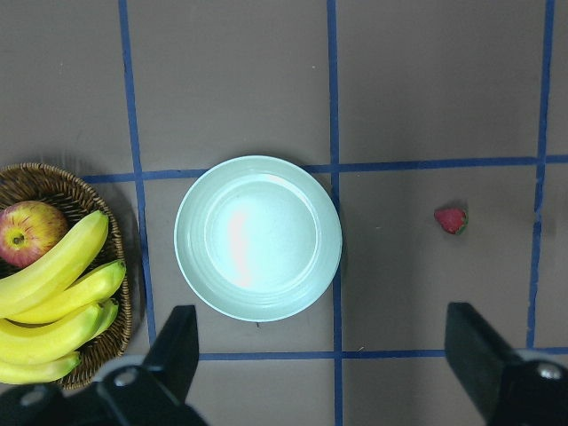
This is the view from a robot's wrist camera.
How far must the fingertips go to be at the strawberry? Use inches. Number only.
14.1
